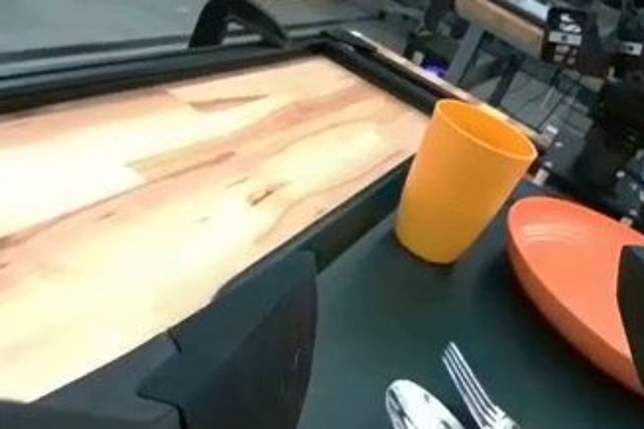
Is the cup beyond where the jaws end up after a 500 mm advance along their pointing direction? Nope
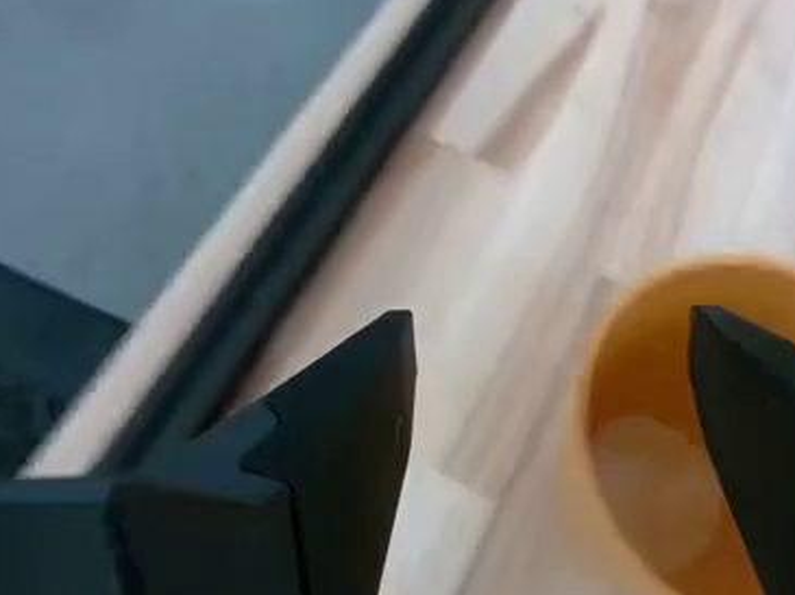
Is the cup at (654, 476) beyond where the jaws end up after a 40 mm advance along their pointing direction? Yep
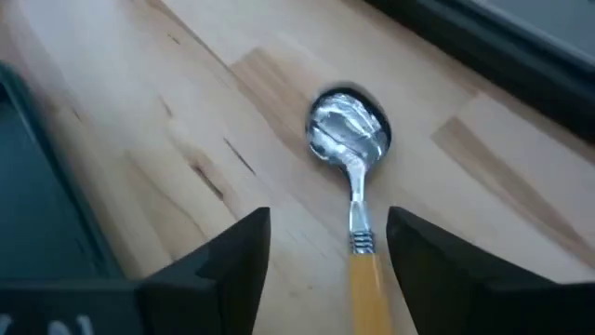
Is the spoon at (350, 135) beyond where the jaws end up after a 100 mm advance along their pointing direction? Nope
